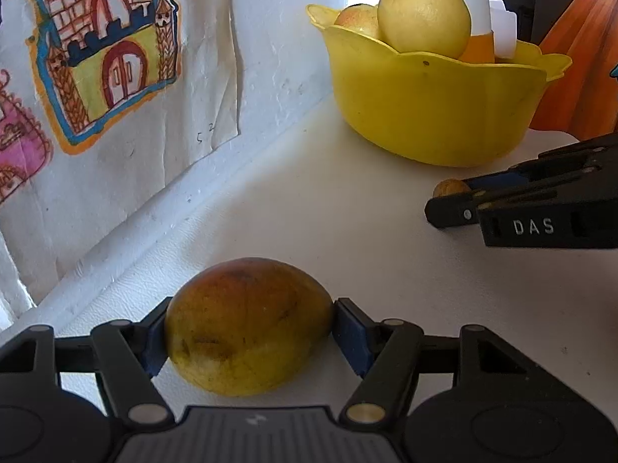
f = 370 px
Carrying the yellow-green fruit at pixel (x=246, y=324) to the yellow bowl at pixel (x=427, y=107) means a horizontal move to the right in the frame.
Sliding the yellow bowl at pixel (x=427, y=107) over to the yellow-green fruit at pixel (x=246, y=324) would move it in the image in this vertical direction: down.
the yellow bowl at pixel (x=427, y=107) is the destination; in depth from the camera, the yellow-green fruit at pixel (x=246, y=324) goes farther
